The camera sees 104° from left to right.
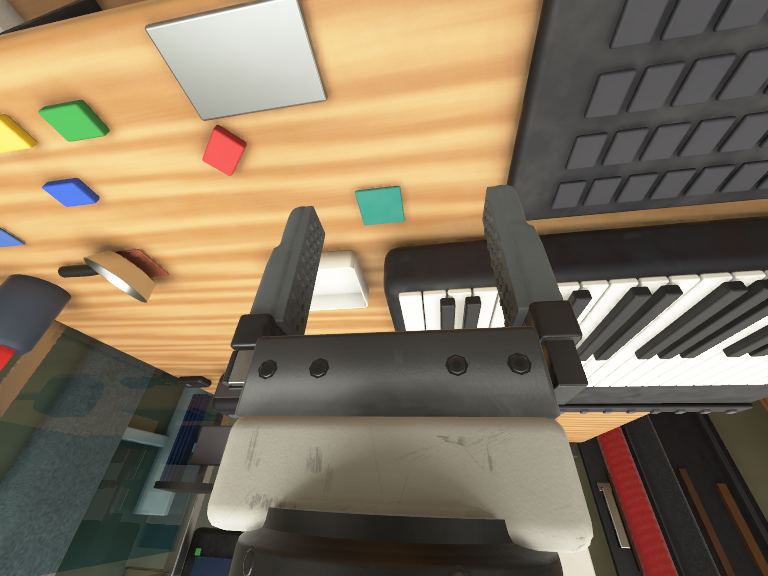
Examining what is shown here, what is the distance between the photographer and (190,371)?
101.0 centimetres

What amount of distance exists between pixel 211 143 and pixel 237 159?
2.9 cm

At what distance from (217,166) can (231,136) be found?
0.146 ft

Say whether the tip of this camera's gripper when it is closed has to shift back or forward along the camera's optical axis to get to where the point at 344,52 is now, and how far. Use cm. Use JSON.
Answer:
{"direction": "forward", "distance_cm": 14.7}

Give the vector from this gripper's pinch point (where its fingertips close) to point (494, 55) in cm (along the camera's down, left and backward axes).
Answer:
(-17.8, -9.4, -14.5)

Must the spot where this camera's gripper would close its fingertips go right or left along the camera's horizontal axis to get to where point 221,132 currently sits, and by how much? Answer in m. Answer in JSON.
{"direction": "left", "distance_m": 0.183}

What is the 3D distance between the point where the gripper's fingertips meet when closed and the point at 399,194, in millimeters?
278

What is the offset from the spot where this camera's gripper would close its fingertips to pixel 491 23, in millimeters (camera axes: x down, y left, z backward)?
(-191, -85, -127)

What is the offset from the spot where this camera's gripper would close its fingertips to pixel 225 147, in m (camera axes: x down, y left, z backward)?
(-0.126, 0.184, -0.211)

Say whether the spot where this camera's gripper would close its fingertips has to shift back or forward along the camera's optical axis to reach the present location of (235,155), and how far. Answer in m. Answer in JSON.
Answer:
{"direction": "forward", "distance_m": 0.218}

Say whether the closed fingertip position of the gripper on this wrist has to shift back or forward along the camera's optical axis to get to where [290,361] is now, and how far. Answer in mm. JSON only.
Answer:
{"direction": "back", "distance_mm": 54}

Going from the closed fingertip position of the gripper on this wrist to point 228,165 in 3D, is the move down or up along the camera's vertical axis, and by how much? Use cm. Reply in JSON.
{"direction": "up", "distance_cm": 11.3}

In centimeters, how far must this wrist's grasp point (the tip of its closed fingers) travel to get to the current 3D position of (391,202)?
28.6

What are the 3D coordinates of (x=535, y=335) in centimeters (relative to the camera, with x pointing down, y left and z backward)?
(1.1, -3.4, -6.7)

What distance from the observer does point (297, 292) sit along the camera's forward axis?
105 millimetres

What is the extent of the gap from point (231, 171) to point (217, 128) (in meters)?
0.049

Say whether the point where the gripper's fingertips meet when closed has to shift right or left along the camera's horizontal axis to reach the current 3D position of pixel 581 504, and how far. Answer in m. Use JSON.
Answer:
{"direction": "right", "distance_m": 0.026}

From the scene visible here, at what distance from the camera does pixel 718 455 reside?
2.554 meters

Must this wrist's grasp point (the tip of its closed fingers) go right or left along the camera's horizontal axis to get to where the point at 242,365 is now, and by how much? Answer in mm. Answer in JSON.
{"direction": "left", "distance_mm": 46}

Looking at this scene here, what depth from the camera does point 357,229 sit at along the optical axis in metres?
0.452
